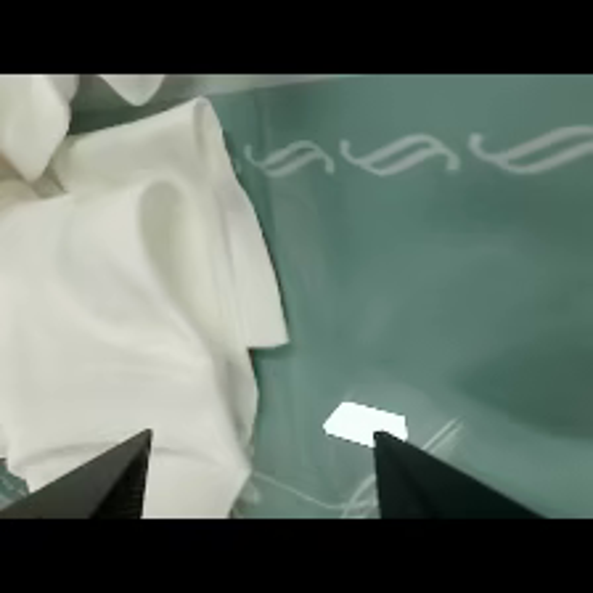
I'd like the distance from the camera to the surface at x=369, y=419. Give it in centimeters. Roughly 18.1 centimeters from the viewpoint.
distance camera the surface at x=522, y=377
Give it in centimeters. About 14.1 centimeters from the camera.
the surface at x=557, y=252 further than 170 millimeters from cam No
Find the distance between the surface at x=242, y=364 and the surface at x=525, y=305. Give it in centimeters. My estimate is 9.5 centimeters.
